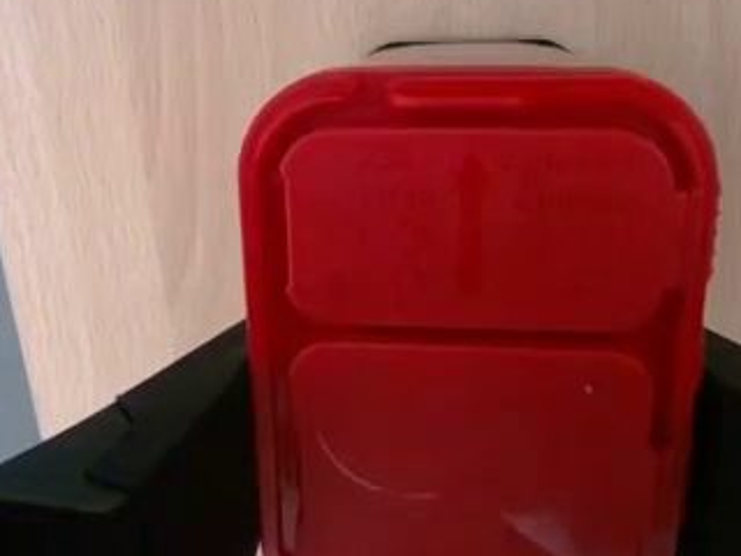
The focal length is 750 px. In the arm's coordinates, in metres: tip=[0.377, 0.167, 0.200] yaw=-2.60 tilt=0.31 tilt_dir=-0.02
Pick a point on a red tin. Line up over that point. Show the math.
Red tin: at (480, 339)
Going straight down, the gripper lands at: (464, 337)
Error right in the picture ≈ 0.007 m
Error up in the picture ≈ 0.012 m
Picture right, in the arm's axes = (cos(yaw), sin(yaw)) = (cos(-2.60), sin(-2.60)) = (-0.857, -0.516)
Picture up, in the arm's axes = (-sin(yaw), cos(yaw)) = (0.516, -0.857)
Move = error right × picture right + error up × picture up = 0.007 × (-0.857, -0.516) + 0.012 × (0.516, -0.857) = (0.000, -0.014) m
New position = tip + move = (0.377, 0.167) + (0.000, -0.014) = (0.377, 0.153) m
Distance to move = √(0.000² + (-0.014)²) = 0.014 m
Already lined up (within 0.02 m)? 0.014 < 0.02, so yes
